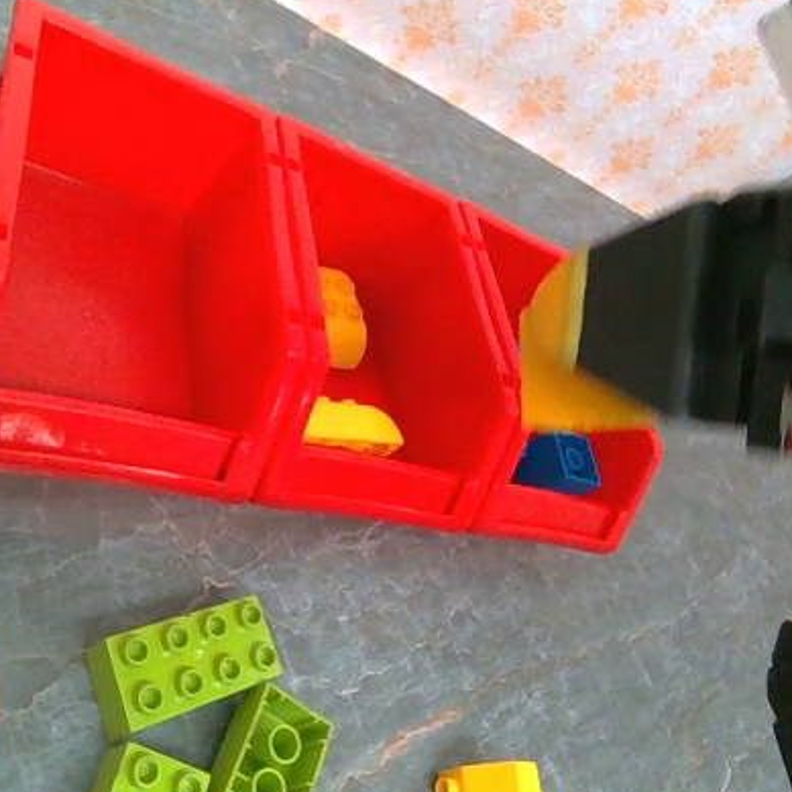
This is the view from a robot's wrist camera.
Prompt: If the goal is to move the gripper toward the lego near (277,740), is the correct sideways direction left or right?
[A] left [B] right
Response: [A]

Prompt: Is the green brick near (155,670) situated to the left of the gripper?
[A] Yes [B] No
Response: [A]

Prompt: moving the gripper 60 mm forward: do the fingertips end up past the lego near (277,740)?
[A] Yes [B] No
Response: [B]

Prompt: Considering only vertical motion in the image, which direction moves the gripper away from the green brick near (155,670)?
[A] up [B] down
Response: [A]

